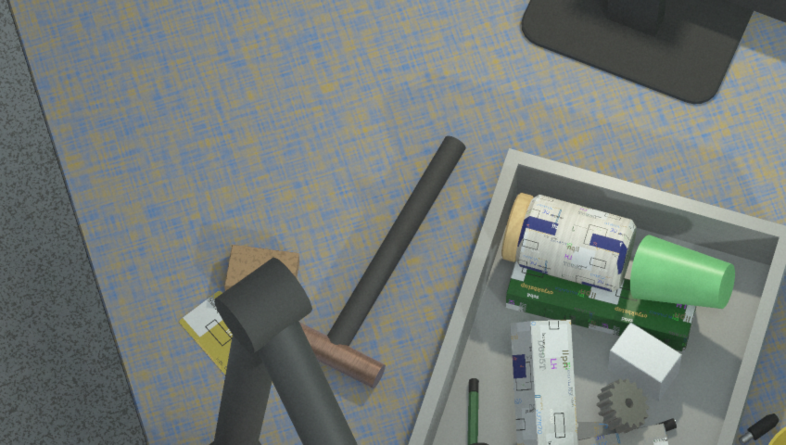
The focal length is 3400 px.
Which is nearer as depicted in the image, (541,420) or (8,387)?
(541,420)

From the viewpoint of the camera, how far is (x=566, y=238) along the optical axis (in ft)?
11.011

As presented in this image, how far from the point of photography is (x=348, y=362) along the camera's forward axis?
3398 mm

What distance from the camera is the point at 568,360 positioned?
129.85 inches

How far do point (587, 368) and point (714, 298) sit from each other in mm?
161

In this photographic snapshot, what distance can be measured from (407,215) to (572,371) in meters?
0.275

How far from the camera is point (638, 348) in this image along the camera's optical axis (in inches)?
132.65

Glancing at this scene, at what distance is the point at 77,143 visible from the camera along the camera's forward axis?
3.533 m

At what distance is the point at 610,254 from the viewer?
3.349 meters

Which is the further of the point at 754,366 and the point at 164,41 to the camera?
the point at 164,41

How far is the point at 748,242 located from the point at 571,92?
26.2 cm

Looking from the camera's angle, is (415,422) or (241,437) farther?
(415,422)

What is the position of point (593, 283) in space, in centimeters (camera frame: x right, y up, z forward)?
(19.9, -6.0, 337.2)

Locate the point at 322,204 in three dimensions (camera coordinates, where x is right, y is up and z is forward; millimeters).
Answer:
(-73, 19, 3500)

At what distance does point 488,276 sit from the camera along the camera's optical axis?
3459mm

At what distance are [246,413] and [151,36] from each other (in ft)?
2.460

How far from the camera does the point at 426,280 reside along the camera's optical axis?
3462mm
